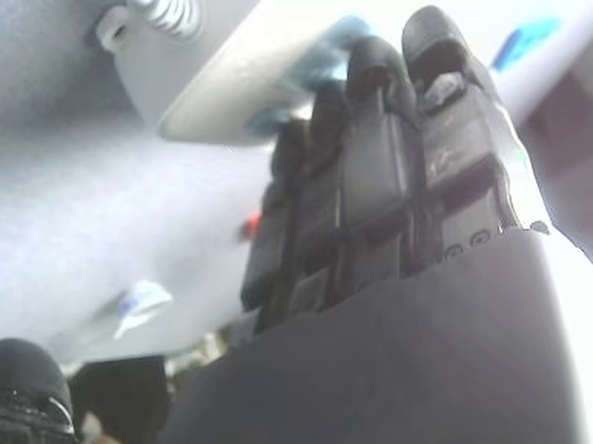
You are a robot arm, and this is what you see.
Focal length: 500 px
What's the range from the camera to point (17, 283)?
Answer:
26.0 cm
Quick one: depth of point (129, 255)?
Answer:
32.2 cm
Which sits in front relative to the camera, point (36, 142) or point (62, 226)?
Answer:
point (36, 142)
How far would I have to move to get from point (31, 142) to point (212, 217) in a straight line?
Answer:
18.6 cm
